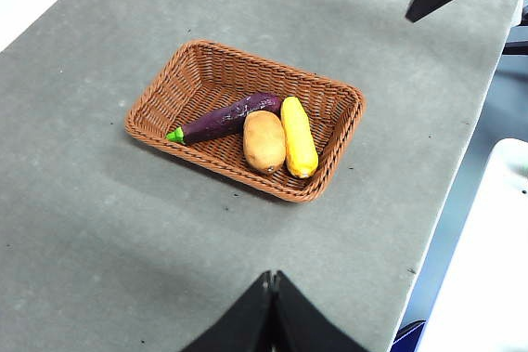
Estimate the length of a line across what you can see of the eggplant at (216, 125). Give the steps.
True size ≈ 15.8 cm
Edges: (176, 142), (280, 99)
Apparent size = √((280 - 176)² + (142 - 99)²) = 113 px
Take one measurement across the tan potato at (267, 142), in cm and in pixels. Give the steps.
True size ≈ 5.5 cm
Edges: (243, 142), (285, 142)
Apparent size = 285 - 243 = 42 px
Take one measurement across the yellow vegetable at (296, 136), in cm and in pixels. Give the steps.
True size ≈ 3.4 cm
Edges: (286, 138), (311, 135)
Apparent size = √((311 - 286)² + (138 - 135)²) = 25 px
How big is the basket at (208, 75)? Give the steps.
True size ≈ 28.4 cm
Edges: (155, 78), (342, 152)
Apparent size = √((342 - 155)² + (152 - 78)²) = 201 px
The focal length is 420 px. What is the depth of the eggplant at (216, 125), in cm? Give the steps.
Depth = focal length × true size / apparent size = 420 × 15.8 / 113 = 58.7 cm
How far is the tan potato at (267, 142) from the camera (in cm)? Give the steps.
Depth = focal length × true size / apparent size = 420 × 5.5 / 42 = 55.0 cm
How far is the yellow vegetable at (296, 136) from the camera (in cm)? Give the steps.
Depth = focal length × true size / apparent size = 420 × 3.4 / 25 = 57.1 cm
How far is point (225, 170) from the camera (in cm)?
53.8
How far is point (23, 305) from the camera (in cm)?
52.5
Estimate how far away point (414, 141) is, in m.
0.61
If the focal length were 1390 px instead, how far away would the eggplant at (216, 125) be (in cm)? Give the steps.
Depth = focal length × true size / apparent size = 1390 × 15.8 / 113 = 194.4 cm
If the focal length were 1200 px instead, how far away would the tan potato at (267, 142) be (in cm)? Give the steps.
Depth = focal length × true size / apparent size = 1200 × 5.5 / 42 = 157.1 cm
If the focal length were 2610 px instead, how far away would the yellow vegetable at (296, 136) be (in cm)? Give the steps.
Depth = focal length × true size / apparent size = 2610 × 3.4 / 25 = 355.0 cm
